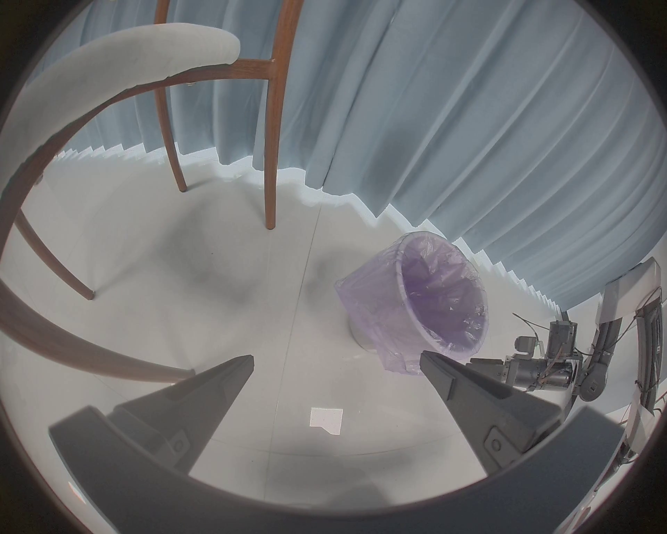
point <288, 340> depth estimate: 377 mm
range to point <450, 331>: 277 mm
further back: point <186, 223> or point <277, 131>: point <186, 223>
